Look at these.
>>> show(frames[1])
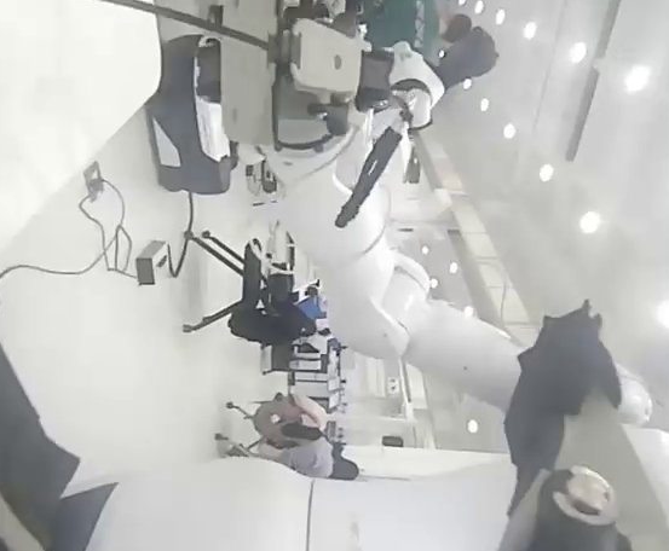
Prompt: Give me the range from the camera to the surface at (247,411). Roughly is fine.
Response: About 451 centimeters.

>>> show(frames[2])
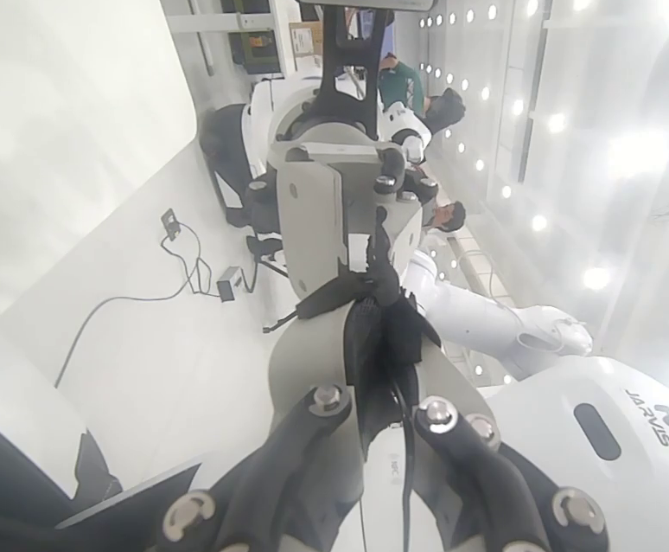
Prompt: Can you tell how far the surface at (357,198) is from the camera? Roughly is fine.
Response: Approximately 19 centimeters.

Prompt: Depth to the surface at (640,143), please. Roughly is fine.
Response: Roughly 384 centimeters from the viewpoint.

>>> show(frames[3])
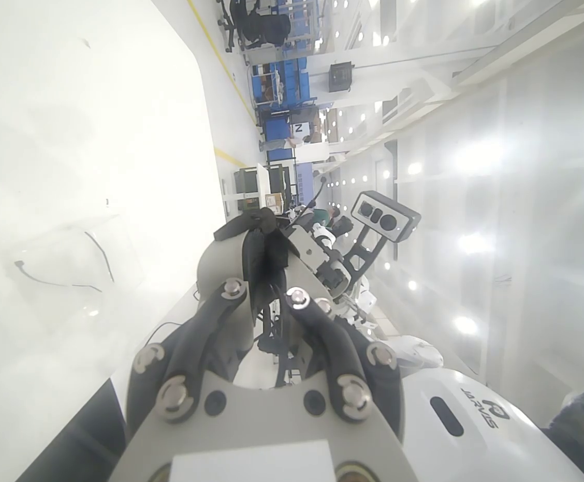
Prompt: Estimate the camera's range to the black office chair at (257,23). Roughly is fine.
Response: The camera is 347 centimeters from the black office chair at (257,23).

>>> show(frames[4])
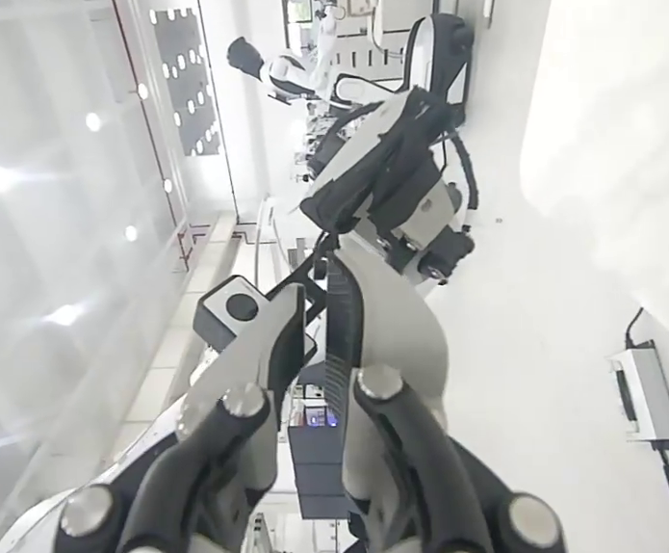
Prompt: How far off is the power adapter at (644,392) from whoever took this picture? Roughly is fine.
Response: 121 centimeters or so.

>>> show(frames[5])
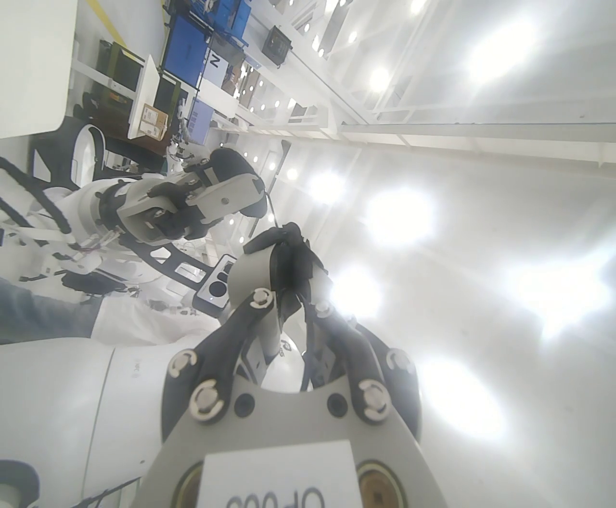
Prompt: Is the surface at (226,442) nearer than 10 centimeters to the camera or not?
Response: yep

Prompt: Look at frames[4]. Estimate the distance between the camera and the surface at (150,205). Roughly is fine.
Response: About 610 centimeters from the camera.

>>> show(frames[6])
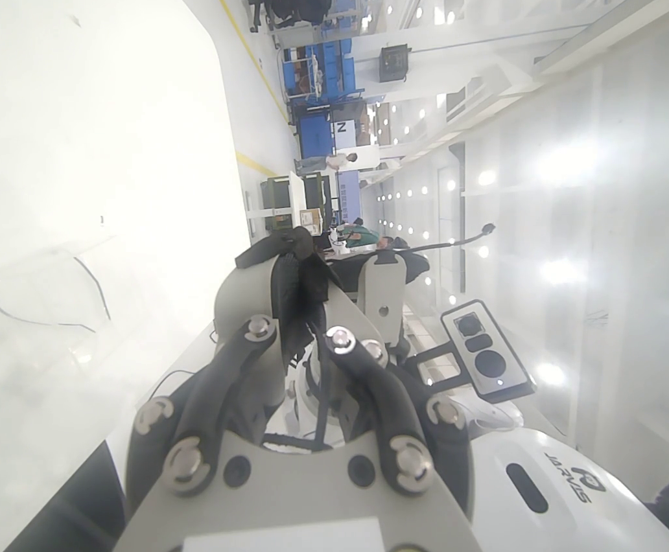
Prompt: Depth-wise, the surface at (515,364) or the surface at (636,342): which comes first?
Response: The surface at (515,364), I think.

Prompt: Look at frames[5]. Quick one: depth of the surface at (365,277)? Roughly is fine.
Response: Somewhere near 407 centimeters.

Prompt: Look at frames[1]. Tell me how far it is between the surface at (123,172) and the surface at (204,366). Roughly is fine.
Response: Just about 173 centimeters.

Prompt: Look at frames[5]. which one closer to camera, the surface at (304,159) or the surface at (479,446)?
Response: Pretty sure it's the surface at (479,446).

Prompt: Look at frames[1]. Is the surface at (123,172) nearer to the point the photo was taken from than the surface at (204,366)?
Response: yep

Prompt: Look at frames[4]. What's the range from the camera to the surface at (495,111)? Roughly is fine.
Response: Maybe 238 centimeters.

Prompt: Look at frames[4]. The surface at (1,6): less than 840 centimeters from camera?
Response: yep

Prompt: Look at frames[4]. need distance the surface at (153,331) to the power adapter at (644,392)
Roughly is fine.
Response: I'd say 591 centimeters.

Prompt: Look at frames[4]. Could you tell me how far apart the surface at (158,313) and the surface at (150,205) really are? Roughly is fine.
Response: Estimated: 158 centimeters.

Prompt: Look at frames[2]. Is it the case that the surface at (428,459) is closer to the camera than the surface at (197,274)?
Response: yep

